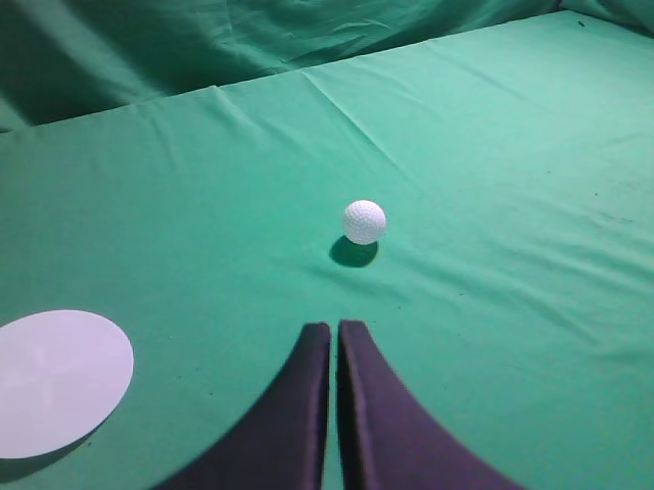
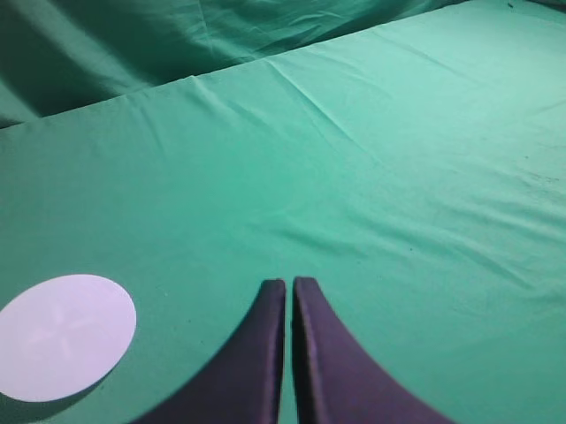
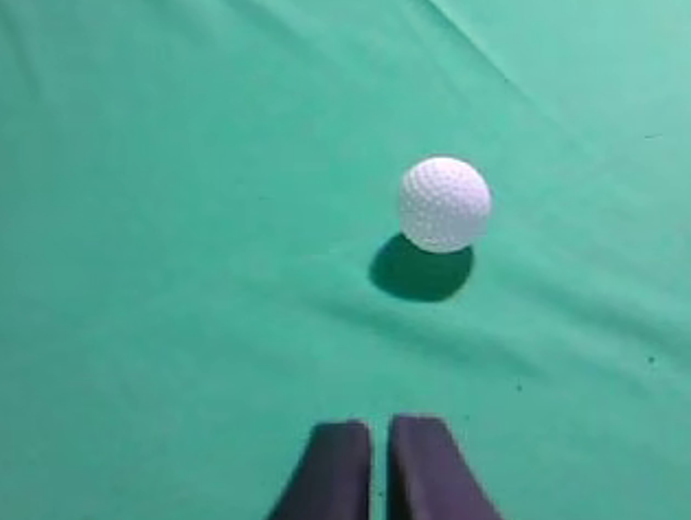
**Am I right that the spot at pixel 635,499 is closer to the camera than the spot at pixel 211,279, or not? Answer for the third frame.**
yes

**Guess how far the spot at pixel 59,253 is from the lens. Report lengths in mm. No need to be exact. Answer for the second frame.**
448

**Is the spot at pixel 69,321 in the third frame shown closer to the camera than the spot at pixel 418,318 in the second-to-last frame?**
no

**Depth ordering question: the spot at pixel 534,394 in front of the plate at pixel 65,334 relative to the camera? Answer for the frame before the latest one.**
yes

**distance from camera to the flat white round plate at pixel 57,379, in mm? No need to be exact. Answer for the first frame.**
358

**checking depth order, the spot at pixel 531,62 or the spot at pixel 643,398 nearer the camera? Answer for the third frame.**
spot at pixel 643,398

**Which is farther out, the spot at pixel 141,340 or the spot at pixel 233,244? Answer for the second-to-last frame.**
spot at pixel 233,244

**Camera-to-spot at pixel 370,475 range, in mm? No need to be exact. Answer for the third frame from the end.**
63

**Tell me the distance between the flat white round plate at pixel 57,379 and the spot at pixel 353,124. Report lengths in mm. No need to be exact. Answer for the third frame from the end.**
429

